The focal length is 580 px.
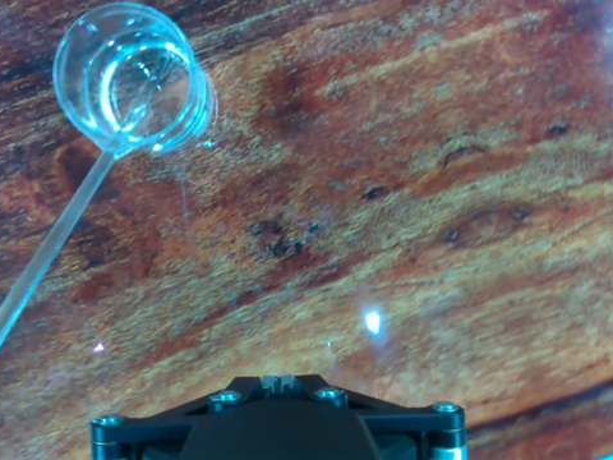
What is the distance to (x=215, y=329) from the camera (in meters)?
0.47

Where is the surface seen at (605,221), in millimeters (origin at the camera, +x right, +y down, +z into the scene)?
(239, -7, 474)

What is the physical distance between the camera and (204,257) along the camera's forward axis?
18.37 inches

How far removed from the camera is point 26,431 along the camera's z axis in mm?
472

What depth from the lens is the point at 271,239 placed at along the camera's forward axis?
46.7cm

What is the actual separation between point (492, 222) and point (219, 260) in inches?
8.77

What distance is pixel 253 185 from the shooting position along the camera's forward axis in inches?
18.26

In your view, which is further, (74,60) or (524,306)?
(524,306)

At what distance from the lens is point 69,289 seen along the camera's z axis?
18.29 inches

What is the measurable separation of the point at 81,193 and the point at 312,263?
209 millimetres

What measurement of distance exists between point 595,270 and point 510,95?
0.16 metres

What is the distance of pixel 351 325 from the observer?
0.47 m

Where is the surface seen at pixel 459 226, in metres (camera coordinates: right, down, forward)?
(0.123, -0.003, 0.471)

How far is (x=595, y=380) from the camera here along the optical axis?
0.48 meters

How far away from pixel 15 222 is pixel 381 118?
0.31m

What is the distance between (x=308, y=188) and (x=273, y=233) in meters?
0.05

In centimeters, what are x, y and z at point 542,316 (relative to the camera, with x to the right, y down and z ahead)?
(19.2, 7.0, 47.9)

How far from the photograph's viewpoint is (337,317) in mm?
474

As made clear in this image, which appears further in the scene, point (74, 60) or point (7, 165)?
point (7, 165)

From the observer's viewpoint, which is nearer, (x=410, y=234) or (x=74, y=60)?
(x=74, y=60)

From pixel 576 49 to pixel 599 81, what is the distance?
3.1cm
